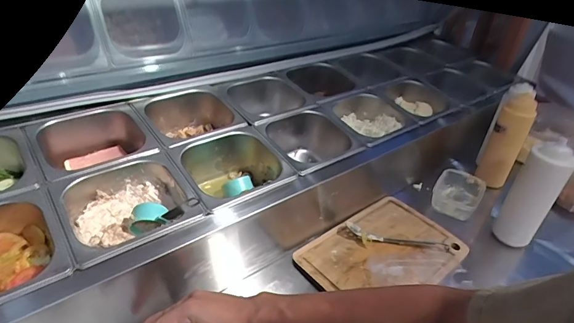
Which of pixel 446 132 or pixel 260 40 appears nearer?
pixel 446 132

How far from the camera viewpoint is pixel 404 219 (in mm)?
767

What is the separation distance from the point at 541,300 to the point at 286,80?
688 millimetres

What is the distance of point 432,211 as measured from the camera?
81.6 centimetres

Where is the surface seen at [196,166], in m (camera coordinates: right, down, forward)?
(-0.167, 0.008, 0.680)

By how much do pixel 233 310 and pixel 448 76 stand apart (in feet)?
3.31

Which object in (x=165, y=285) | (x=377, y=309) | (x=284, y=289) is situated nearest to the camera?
(x=377, y=309)

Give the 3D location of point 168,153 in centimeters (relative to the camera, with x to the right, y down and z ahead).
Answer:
(-20.0, -1.4, 62.6)

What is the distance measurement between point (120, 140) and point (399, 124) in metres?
0.58

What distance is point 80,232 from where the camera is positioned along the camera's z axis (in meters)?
0.54

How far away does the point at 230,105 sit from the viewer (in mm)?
766

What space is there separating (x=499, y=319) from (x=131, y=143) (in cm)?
65.3

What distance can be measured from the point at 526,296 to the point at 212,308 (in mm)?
337

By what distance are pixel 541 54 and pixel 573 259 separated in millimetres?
650

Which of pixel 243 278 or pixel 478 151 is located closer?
pixel 243 278

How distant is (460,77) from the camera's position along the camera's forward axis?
3.848ft

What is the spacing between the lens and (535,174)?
663 millimetres

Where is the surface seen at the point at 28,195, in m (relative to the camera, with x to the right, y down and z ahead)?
(-0.358, 0.046, 0.512)

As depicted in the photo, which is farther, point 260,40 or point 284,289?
point 260,40

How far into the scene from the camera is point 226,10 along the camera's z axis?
95.7 centimetres

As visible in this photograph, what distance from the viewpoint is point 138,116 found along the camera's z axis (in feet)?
2.28

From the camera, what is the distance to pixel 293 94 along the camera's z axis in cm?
86.4

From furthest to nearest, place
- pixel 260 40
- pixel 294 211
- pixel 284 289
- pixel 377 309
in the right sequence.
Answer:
pixel 260 40
pixel 294 211
pixel 284 289
pixel 377 309
